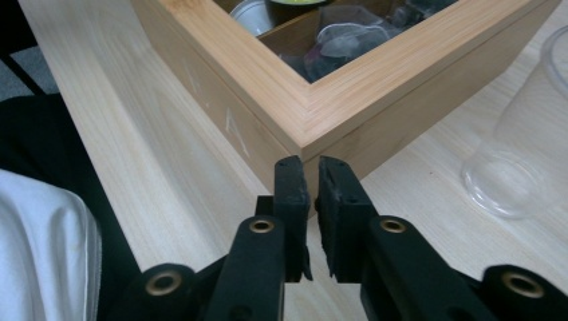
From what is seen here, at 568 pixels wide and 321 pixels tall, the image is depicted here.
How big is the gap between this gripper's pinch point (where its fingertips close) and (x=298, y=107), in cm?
2.8

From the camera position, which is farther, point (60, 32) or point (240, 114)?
point (60, 32)

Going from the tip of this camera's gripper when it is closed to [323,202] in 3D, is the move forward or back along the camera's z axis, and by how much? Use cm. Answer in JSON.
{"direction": "back", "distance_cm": 2.4}

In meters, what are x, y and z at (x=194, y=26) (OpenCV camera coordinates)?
(-0.045, -0.069, 0.148)

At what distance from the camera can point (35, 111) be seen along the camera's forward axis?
30.1 centimetres

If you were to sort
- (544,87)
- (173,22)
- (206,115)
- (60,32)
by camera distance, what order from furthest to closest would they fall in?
(60,32), (206,115), (173,22), (544,87)

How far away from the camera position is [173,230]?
0.181m

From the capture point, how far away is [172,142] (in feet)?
0.714

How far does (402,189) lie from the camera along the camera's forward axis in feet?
0.631

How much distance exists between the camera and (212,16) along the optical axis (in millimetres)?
151

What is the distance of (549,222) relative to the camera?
0.178 m

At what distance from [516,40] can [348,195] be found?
0.208 m

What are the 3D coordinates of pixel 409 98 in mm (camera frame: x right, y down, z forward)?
(61, -30, 141)

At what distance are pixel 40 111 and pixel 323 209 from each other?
0.346 metres

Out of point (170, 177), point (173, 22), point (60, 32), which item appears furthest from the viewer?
point (60, 32)

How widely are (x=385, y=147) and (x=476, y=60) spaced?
7.2cm

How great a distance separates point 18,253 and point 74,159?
10.1 cm

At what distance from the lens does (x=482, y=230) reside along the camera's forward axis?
176mm

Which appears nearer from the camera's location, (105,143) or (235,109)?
(235,109)

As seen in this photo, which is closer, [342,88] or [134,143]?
[342,88]

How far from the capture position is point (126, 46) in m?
0.280

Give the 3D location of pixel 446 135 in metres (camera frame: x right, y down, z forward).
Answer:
(0.121, -0.018, 0.214)

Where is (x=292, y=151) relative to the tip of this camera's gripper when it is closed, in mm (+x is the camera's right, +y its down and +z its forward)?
(-5, -10, 4)

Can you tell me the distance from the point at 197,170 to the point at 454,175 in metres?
0.177

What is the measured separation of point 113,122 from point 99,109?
21 millimetres

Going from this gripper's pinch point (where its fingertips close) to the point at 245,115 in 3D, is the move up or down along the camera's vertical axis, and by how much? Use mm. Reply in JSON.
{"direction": "up", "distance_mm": 28}

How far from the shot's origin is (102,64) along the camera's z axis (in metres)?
0.267
